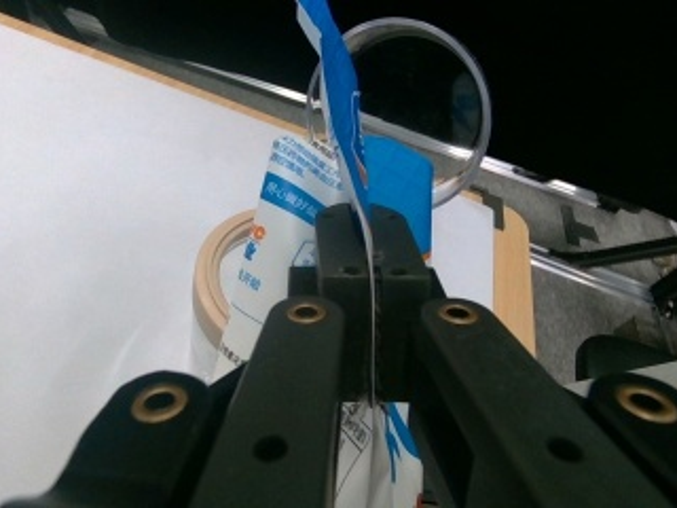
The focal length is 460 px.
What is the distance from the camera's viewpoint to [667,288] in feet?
4.704

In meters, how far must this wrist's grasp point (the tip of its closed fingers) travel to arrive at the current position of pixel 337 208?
0.018

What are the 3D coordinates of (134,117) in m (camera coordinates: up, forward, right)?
(0.110, 0.365, -0.165)

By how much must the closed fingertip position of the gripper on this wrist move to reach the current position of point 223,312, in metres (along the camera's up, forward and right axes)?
(-0.027, 0.066, -0.046)

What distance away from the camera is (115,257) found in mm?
282

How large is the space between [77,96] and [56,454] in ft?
0.920

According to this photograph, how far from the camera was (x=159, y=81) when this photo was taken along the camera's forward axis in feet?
1.357

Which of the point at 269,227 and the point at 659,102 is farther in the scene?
the point at 659,102

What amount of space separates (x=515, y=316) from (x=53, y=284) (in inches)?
12.41

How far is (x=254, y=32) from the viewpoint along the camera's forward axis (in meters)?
1.372

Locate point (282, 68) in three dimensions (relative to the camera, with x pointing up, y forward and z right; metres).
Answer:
(0.591, 1.459, -0.180)

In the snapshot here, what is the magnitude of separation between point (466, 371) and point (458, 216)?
13.80 inches

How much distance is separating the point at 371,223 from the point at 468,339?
0.047 metres

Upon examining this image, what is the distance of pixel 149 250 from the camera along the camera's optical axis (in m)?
0.292

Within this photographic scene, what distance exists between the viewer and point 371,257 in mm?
93

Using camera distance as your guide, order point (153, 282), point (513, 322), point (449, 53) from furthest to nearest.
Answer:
1. point (513, 322)
2. point (153, 282)
3. point (449, 53)

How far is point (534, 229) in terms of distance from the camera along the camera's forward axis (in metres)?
1.510

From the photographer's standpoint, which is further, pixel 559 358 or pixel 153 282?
pixel 559 358

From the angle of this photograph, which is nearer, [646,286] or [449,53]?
[449,53]

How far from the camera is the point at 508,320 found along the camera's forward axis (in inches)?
13.67

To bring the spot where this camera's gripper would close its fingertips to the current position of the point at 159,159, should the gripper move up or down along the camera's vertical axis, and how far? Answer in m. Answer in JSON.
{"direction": "up", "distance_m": 0.067}

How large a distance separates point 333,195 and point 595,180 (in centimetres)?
156.5

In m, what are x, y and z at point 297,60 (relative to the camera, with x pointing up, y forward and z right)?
(0.601, 1.419, -0.129)

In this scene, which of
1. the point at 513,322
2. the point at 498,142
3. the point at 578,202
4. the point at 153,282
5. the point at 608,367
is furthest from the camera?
the point at 578,202

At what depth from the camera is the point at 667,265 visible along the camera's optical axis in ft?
5.162

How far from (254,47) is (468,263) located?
1.279 m

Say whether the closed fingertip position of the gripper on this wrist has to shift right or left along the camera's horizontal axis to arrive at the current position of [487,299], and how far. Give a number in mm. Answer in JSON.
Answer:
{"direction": "right", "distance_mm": 111}
